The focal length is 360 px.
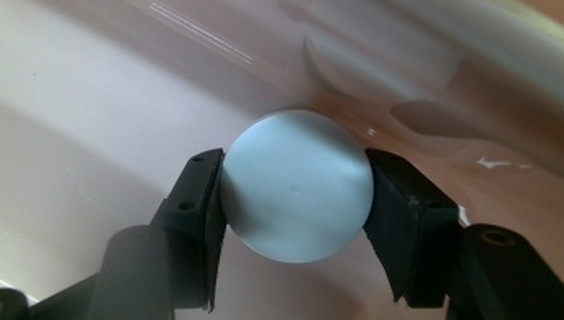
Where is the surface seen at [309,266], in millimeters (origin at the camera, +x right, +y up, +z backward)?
(12, -47, -160)

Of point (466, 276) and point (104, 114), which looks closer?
point (466, 276)

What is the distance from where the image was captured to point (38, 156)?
0.486ft

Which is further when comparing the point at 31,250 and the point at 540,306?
the point at 31,250

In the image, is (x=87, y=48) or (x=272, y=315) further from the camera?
(x=272, y=315)

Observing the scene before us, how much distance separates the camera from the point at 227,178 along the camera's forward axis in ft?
0.30

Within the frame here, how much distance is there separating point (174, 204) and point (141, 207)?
87 millimetres

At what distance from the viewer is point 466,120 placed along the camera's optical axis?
14.9cm

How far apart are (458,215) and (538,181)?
0.11 meters

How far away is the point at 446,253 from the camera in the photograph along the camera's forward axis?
75 mm

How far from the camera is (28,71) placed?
0.14 meters

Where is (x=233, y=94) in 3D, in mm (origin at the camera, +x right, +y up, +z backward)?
(-20, 27, -144)

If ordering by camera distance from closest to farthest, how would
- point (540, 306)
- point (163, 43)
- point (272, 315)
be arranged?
point (540, 306) < point (163, 43) < point (272, 315)

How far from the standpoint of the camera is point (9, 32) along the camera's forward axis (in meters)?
0.14

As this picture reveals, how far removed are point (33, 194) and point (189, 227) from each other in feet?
0.40

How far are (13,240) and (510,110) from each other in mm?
222

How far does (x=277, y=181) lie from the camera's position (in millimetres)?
90

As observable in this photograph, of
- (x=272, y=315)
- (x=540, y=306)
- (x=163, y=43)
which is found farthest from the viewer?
(x=272, y=315)

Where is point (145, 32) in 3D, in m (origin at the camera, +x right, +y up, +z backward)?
(-0.055, 0.051, -0.139)

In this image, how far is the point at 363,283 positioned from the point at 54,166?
5.72 inches

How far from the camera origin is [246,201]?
0.09 meters

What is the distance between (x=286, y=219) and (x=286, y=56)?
75mm

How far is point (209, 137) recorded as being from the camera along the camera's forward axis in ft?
0.48
